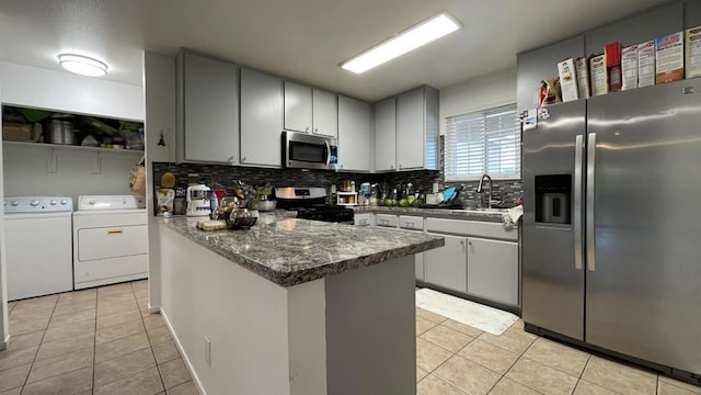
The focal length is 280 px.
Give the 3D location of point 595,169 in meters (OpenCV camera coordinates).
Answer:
(1.55, -0.18, 1.81)

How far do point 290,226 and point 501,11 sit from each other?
2.05 m

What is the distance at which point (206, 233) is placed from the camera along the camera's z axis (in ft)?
4.42

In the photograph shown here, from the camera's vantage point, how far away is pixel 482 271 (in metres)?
2.58

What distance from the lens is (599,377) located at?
5.37 feet

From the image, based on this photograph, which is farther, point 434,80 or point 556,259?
point 434,80

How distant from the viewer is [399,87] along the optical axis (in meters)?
3.45

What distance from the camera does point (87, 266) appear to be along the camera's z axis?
318cm

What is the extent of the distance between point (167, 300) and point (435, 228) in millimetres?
2490

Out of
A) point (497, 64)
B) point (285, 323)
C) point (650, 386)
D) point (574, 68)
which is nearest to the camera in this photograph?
point (285, 323)

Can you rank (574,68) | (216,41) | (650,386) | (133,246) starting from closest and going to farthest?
(650,386)
(574,68)
(216,41)
(133,246)

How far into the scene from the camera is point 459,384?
5.24 ft

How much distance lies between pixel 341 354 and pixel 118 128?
165 inches

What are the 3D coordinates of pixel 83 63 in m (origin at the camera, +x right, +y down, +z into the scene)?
(-2.50, -1.26, 2.68)

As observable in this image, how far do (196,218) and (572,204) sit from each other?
2.67m

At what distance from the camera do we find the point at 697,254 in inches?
60.5

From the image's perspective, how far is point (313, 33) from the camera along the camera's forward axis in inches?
89.7

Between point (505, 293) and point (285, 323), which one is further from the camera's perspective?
point (505, 293)

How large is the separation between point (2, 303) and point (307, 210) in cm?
234

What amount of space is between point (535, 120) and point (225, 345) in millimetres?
2364

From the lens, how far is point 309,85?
3344 millimetres

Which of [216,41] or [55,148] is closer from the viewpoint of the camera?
[216,41]

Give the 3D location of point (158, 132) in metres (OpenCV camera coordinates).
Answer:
(-1.74, -0.59, 2.58)
